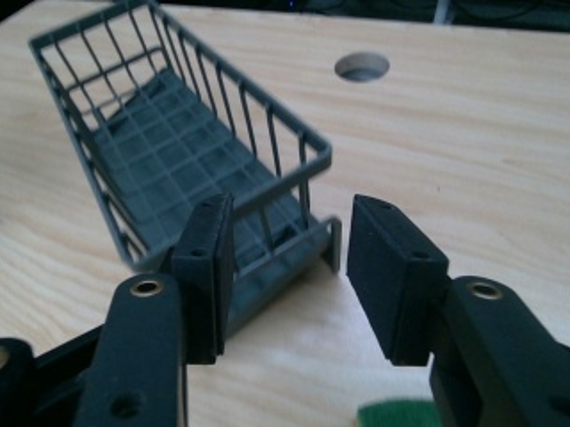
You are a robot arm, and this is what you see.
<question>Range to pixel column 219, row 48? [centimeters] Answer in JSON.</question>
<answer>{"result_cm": 42}</answer>
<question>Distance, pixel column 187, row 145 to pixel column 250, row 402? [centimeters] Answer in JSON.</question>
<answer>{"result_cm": 18}</answer>
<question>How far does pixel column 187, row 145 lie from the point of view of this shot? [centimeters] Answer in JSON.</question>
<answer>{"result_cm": 28}</answer>
